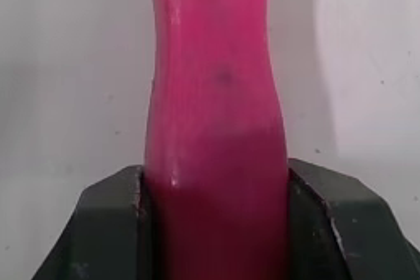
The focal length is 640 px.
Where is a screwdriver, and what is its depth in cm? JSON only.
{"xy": [211, 32], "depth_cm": 8.7}
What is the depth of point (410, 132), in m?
0.105
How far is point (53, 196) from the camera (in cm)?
10.5
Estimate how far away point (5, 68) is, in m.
0.105
